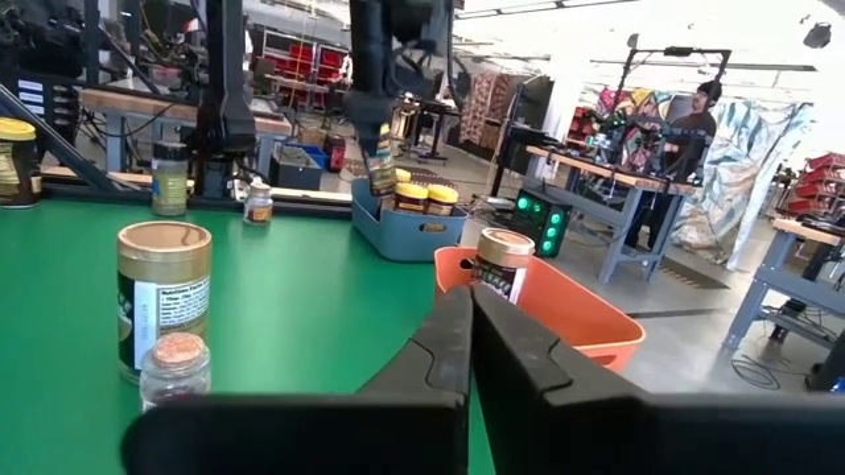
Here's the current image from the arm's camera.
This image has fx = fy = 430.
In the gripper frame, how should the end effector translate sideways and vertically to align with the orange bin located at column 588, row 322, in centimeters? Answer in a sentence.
Aligning the claw with the orange bin located at column 588, row 322 in the gripper frame takes 16.4 cm right and 18.6 cm down.
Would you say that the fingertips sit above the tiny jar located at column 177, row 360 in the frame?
Yes.
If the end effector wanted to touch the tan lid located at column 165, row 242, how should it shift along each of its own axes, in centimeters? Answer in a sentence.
The fingertips will meet the tan lid located at column 165, row 242 after a gripper-frame move of 19.7 cm left, 5.7 cm down and 19.3 cm forward.
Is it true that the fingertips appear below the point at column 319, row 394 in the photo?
No.
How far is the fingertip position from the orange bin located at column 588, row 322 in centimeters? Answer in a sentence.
That's about 38.3 cm.
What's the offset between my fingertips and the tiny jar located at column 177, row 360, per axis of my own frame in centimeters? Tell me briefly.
Approximately 16.3 cm left, 11.1 cm down and 12.6 cm forward.
